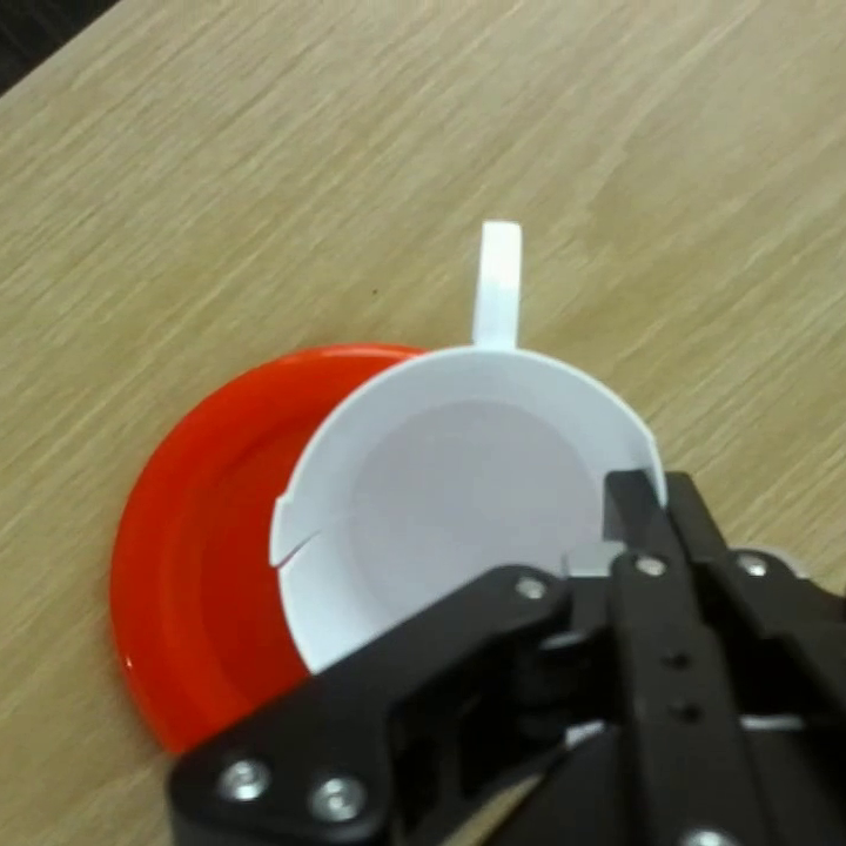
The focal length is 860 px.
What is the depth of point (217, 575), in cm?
24.1
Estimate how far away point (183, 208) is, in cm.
24.2
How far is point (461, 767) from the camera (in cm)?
11.1
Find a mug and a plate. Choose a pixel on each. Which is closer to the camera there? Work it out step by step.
Mug: at (465, 494), depth ~ 18.4 cm
Plate: at (179, 563), depth ~ 23.8 cm
Comparison: 18.4 < 23.8
Answer: mug
